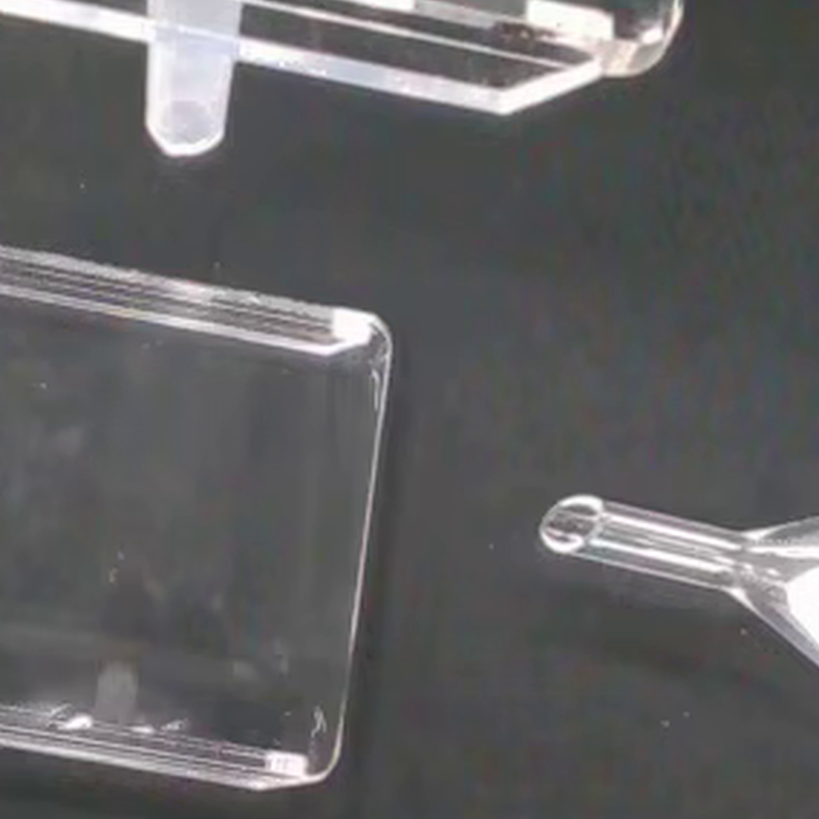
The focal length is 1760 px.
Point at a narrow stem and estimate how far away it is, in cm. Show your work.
Location: (583, 529)
Edge pixels: (543, 519), (737, 563)
Size in the image = sqrt((737 - 543)^2 + (563 - 519)^2) = 199 px
Real size: about 3.7 cm
Depth = focal length * real size / size in the image = 1760 * 3.7 / 199 = 32.7 cm
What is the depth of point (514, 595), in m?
0.332
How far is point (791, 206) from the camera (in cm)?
37.4
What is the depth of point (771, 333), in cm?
36.2
